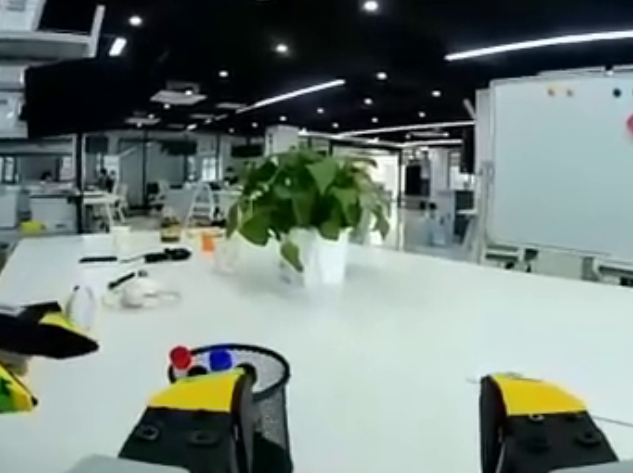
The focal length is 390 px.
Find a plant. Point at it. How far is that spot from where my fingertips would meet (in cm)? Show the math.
Where the fingertips would meet: at (384, 366), depth ≈ 12.8 cm
Plant: at (301, 188), depth ≈ 76.7 cm
Forward = object depth - fingertip depth = 76.7 - 12.8 = 63.9 cm
Right of the fingertips ≈ -11.0 cm
Down from the fingertips ≈ -9.1 cm
Distance = √(forward² + right² + down²) = √(63.9² + (-11.0)² + (-9.1)²) = 65.5 cm
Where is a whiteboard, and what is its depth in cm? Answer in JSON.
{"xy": [578, 186], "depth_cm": 112.4}
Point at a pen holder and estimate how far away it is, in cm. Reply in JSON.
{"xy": [270, 442], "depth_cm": 23.7}
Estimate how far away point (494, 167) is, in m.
1.346
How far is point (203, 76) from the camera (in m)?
5.096
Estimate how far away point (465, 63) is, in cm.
460.3
